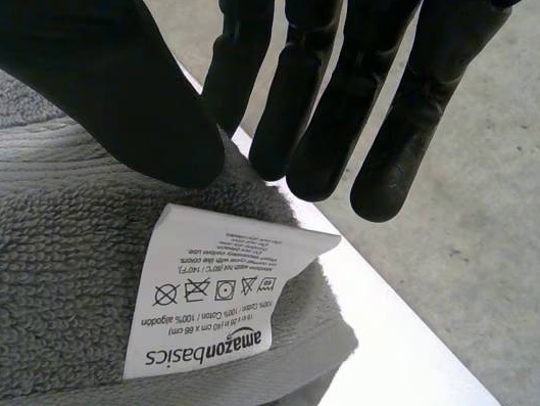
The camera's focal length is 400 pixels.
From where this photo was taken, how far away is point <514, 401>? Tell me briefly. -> Maybe 58.6 cm.
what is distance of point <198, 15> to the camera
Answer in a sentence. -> The depth is 71.6 cm.
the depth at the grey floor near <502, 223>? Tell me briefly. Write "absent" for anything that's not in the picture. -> 56.3 cm, roughly.
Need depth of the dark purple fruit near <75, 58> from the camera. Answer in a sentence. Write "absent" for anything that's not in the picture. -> absent
